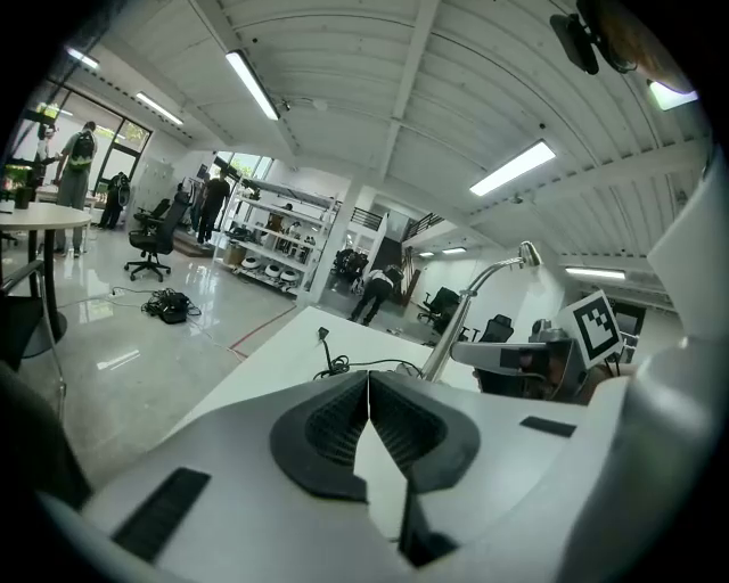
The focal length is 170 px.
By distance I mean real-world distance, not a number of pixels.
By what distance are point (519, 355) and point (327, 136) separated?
10.986ft

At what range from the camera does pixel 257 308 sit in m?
1.961

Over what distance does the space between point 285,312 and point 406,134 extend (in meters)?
2.810

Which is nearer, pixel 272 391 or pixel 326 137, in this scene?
pixel 272 391

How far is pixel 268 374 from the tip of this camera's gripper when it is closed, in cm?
22.2

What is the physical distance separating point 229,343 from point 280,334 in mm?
1285

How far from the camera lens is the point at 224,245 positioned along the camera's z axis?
8.695 ft

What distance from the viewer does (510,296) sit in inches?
109.97

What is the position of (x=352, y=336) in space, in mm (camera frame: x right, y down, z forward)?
(-41, 143, 519)

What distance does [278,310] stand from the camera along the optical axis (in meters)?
2.152

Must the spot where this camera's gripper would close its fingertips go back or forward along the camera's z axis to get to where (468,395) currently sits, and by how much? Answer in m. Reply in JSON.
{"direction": "back", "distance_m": 0.045}

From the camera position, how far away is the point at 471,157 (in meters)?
1.631

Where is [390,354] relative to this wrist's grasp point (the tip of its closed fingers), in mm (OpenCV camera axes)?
(64, 138, 378)

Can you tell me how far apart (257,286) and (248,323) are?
1.241 m

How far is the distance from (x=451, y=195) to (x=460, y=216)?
56.7 centimetres

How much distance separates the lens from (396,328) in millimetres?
3323

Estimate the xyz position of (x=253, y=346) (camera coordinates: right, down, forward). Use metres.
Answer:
(-0.972, 0.490, 1.296)

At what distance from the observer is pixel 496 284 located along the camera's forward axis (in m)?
3.190

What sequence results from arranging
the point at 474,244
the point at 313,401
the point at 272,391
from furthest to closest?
the point at 474,244
the point at 272,391
the point at 313,401

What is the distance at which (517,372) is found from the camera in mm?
126

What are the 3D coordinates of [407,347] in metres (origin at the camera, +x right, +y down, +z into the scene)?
(0.147, 0.206, 0.586)

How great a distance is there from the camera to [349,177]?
2860 millimetres

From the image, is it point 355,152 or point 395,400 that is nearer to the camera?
point 395,400

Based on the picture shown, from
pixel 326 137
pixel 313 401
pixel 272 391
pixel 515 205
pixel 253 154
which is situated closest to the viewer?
pixel 313 401

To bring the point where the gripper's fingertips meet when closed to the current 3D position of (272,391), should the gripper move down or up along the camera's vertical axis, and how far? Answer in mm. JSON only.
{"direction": "down", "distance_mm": 92}

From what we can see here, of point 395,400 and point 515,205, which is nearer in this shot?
point 395,400

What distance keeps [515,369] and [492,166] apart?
2617mm
